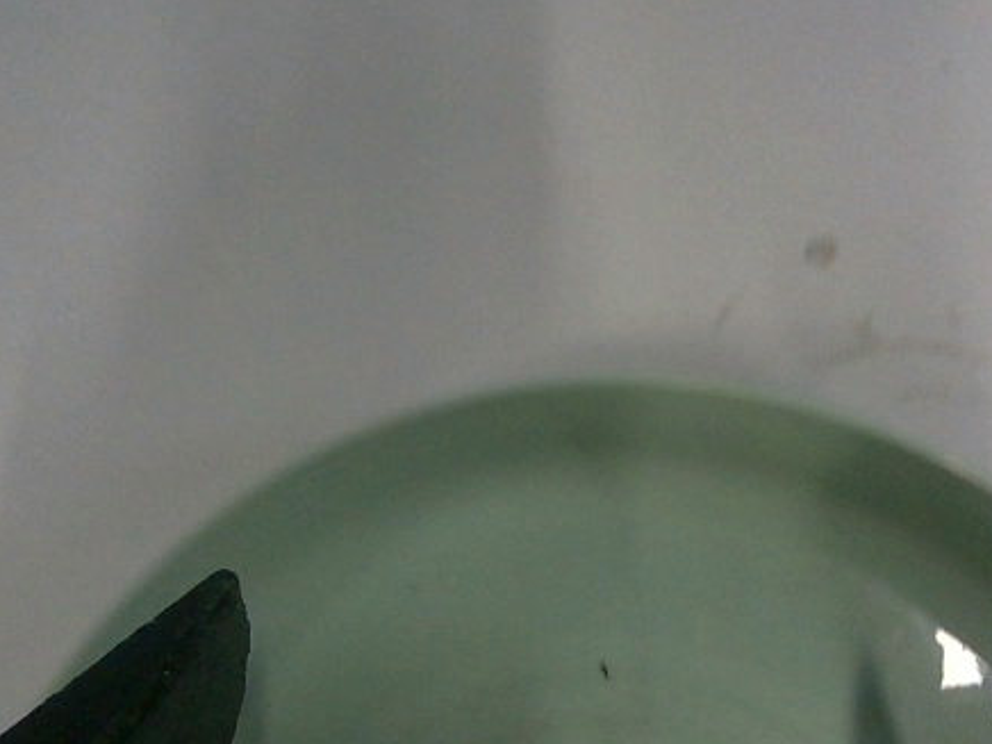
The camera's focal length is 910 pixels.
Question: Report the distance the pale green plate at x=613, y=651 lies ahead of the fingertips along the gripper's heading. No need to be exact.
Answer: approximately 2 centimeters

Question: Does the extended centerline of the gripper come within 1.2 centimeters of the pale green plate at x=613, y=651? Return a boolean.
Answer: false

